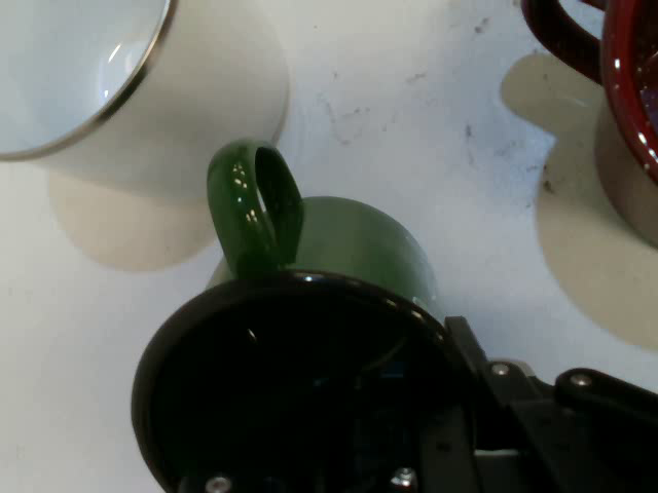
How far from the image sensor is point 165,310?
0.907ft

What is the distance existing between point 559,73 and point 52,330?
0.807ft

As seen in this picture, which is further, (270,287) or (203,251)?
(203,251)

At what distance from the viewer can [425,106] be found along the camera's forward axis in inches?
9.76

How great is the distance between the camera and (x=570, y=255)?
8.84 inches

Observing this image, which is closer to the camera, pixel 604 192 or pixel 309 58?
pixel 604 192

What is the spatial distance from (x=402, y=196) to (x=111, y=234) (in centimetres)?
13.7

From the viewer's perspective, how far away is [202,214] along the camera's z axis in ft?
0.900

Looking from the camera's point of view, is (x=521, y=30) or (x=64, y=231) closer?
(x=521, y=30)

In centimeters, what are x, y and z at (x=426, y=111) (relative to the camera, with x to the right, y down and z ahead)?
(3.8, -5.4, 24.8)

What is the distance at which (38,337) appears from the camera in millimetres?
296

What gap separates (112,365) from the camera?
281 mm

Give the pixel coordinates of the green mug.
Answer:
(355, 247)

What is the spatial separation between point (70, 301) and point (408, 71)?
18.5cm

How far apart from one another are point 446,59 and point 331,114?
51 mm

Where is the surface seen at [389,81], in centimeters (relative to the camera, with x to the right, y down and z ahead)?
(2.4, -6.7, 25.4)

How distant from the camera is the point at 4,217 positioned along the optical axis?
0.310 m

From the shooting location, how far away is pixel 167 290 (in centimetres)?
27.7

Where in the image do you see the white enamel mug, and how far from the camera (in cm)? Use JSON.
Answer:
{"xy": [123, 92], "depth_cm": 17.4}
